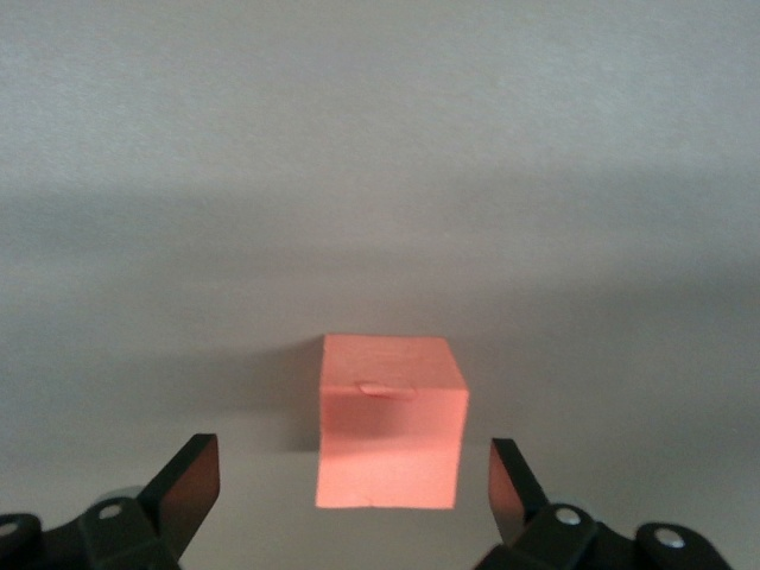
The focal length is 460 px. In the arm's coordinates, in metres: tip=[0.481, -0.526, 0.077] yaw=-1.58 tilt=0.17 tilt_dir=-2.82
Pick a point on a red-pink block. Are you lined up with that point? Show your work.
Red-pink block: pixel (394, 394)
Where the gripper would land: (354, 428)
Gap right in the picture: about 0.017 m
Gap up in the picture: about 0.014 m
Picture right, in the arm's axes = (cos(yaw), sin(yaw)) = (cos(-1.58), sin(-1.58)) = (-0.009, -1.000)
Picture up, in the arm's axes = (-sin(yaw), cos(yaw)) = (1.000, -0.009)
Move = gap right * picture right + gap up * picture up = 0.017 * (-0.009, -1.000) + 0.014 * (1.000, -0.009) = (0.014, -0.017) m
Goal = tip + move = (0.481, -0.526) + (0.014, -0.017) = (0.495, -0.543) m
Distance to move = sqrt(0.014^2 + (-0.017)^2) = 0.022 m
Lined up (within 0.02 m)? 0.022 >= 0.02, so no
